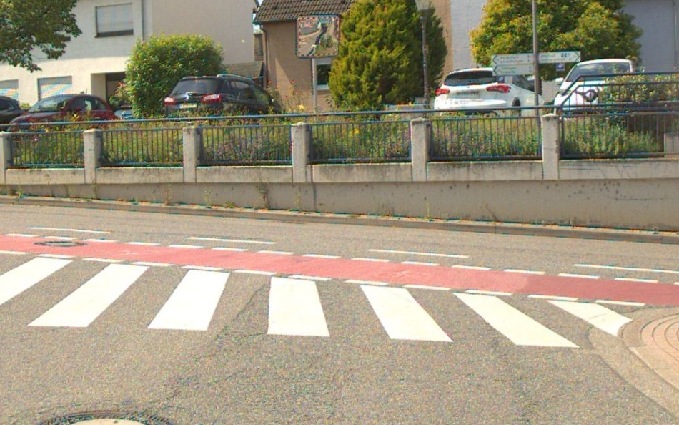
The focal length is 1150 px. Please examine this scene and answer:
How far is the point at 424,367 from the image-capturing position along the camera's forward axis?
8.16 metres

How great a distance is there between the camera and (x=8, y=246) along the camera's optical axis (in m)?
15.9

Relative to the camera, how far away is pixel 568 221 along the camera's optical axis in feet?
72.7

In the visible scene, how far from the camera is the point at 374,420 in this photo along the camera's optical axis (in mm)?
6517

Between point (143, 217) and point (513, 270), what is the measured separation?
9.92 meters

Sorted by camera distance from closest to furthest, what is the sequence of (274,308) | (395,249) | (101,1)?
(274,308), (395,249), (101,1)

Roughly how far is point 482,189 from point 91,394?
53.7 ft

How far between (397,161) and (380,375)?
1580 cm

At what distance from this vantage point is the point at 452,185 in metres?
22.8

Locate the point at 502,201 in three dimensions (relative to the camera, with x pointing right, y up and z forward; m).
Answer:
(3.15, 0.21, 22.53)

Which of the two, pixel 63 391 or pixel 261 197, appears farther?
pixel 261 197

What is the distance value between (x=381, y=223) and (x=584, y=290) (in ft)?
32.1

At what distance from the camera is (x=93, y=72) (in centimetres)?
5248

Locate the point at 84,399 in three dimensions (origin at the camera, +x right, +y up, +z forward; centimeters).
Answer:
(-151, -105, 682)

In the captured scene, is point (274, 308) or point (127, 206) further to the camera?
point (127, 206)

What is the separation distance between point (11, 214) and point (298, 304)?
13033 mm

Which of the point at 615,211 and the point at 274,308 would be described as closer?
the point at 274,308

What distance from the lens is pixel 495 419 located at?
6622mm

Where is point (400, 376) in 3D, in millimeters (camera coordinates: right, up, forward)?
(405, -1041, 7789)

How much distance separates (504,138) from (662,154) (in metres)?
2.95

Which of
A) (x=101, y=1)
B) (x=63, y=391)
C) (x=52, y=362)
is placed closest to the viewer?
(x=63, y=391)

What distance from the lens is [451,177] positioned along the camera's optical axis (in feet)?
74.7

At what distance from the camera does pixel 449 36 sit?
43.5m
